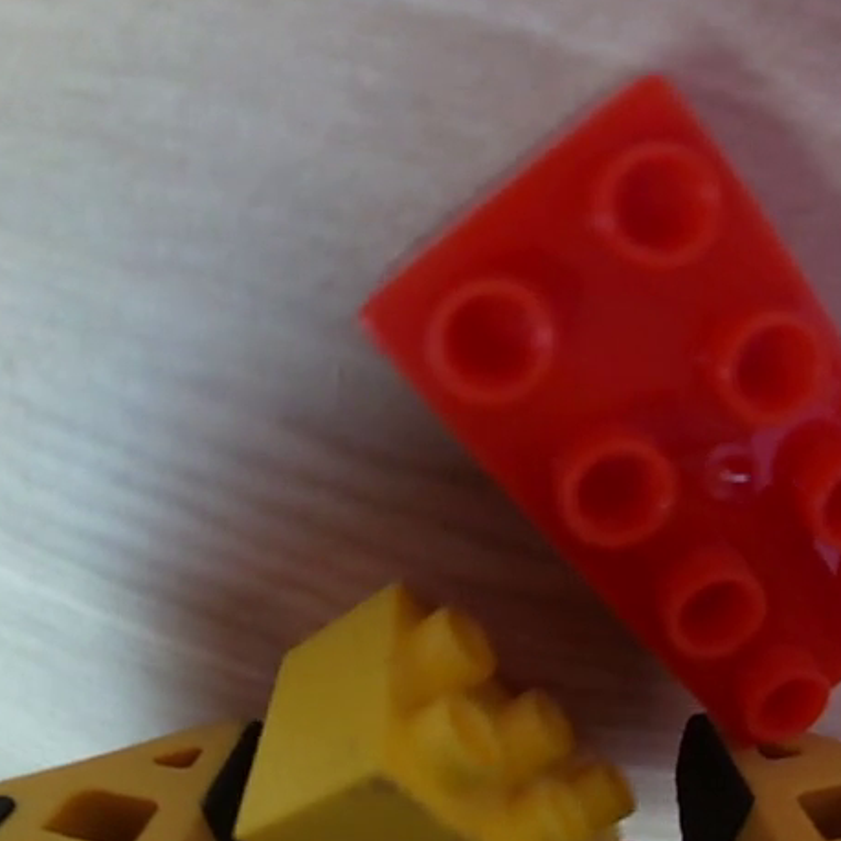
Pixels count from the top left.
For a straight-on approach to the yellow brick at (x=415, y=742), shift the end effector 0.007m to the left and 0.025m up.
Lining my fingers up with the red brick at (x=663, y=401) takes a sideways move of 0.014m to the right.
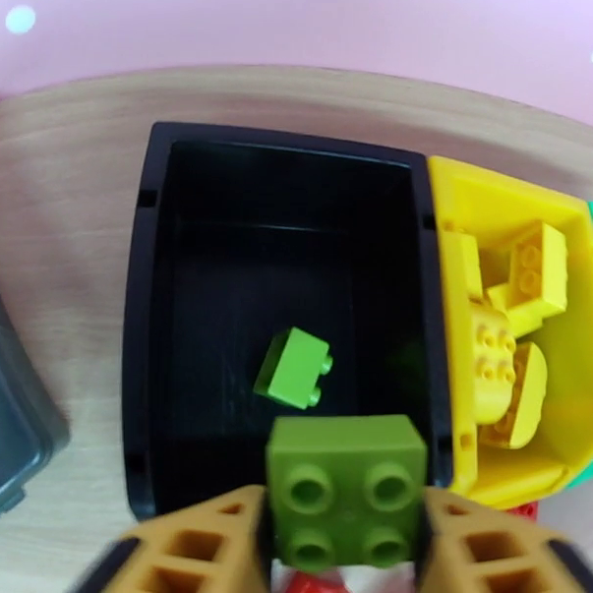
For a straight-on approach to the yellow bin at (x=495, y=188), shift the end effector 0.074m to the right and 0.048m up.
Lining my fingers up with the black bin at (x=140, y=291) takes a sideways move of 0.068m to the left.
